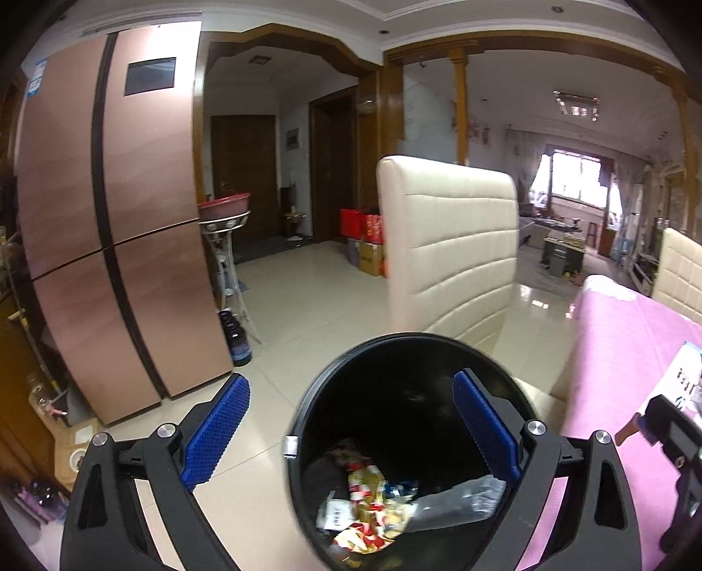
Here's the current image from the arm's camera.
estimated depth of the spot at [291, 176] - 141.8 in
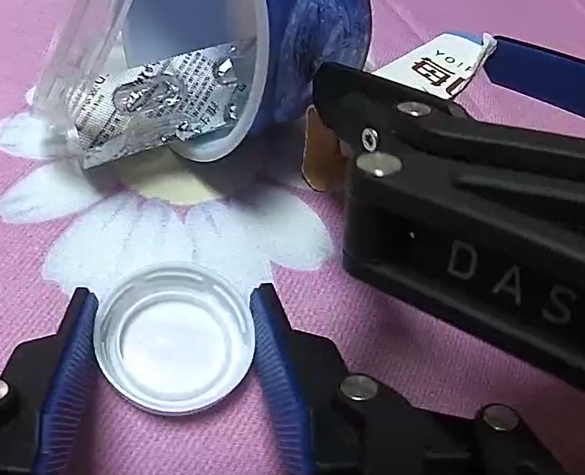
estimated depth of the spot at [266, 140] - 6.9 in
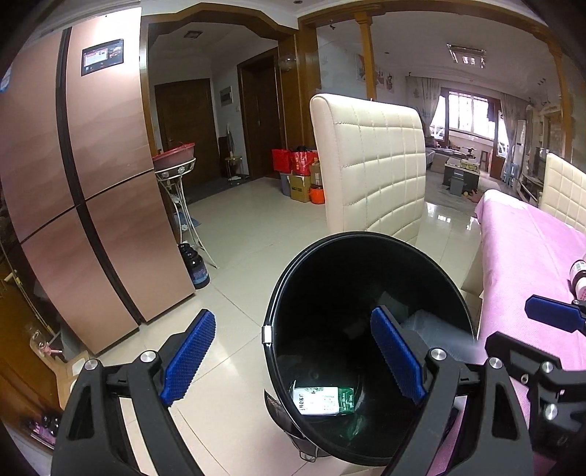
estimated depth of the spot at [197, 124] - 126.5 in
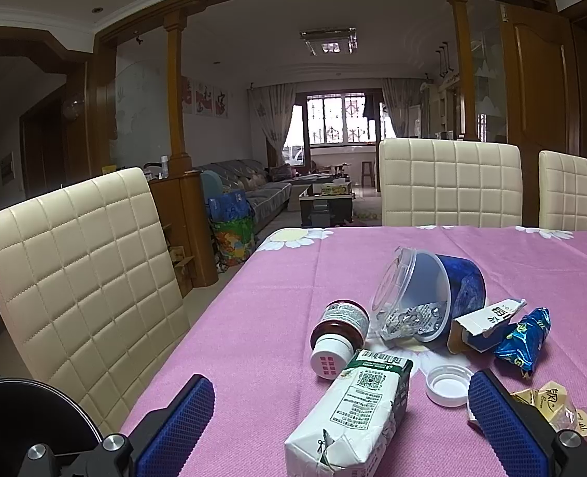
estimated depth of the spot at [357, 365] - 7.1 in
